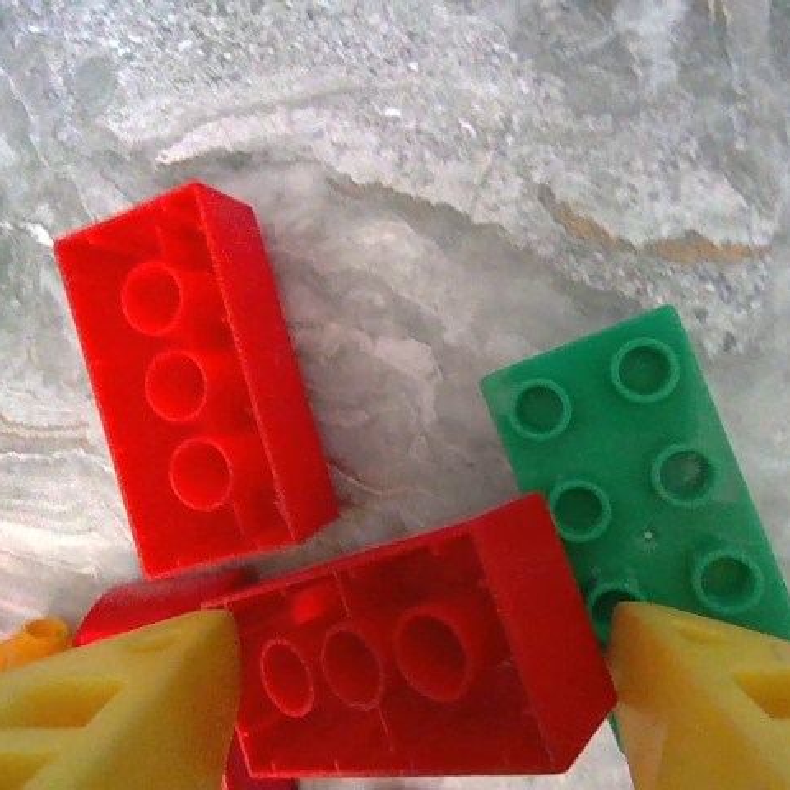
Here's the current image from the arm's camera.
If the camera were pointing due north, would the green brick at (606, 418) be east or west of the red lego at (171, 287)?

east

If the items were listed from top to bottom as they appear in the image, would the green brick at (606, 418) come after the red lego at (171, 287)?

yes

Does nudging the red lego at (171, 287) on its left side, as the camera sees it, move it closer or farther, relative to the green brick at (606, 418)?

closer

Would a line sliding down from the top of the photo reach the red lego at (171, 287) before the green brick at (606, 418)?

yes

